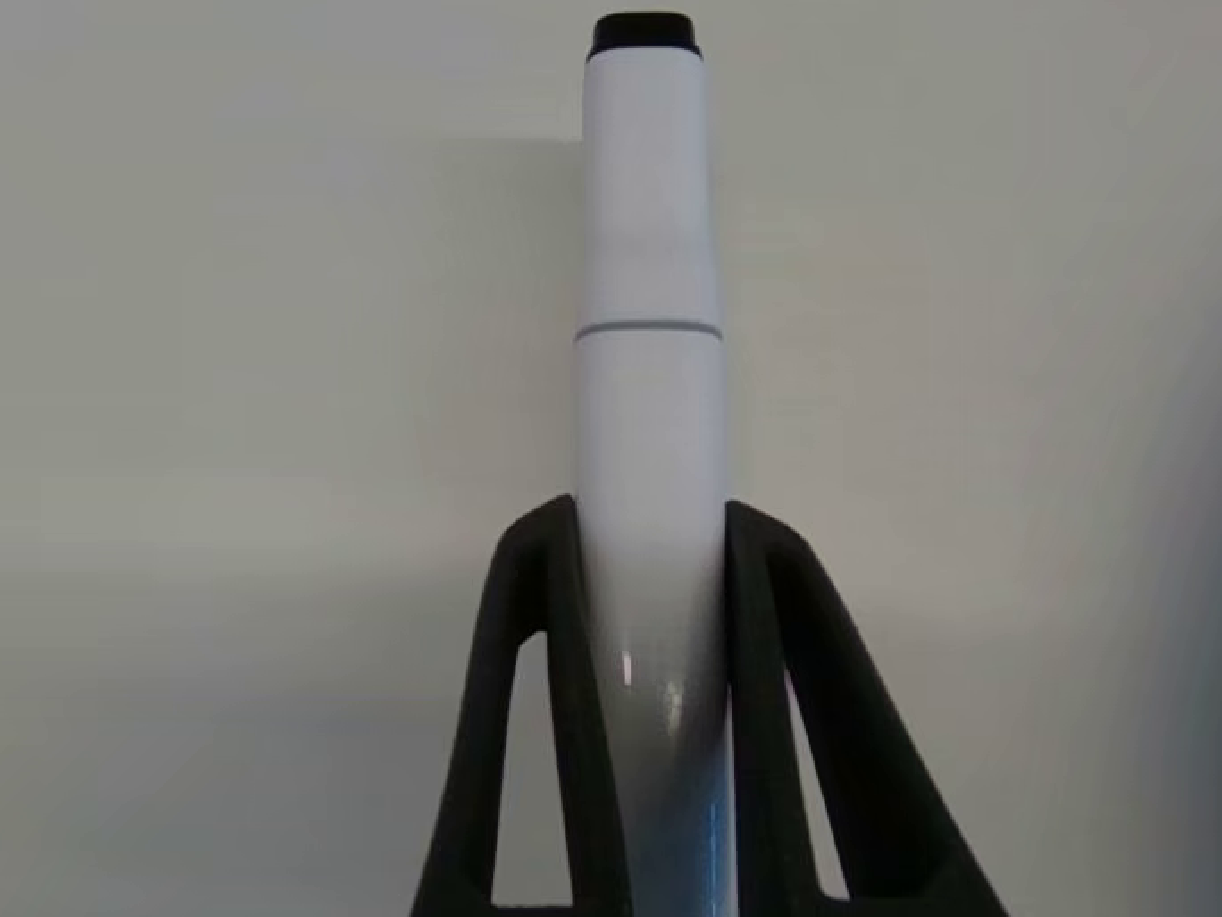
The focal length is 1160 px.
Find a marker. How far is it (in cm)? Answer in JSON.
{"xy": [654, 460], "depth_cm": 11.3}
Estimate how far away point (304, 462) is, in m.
0.153
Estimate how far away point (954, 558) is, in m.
0.149
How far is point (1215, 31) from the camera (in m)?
0.155
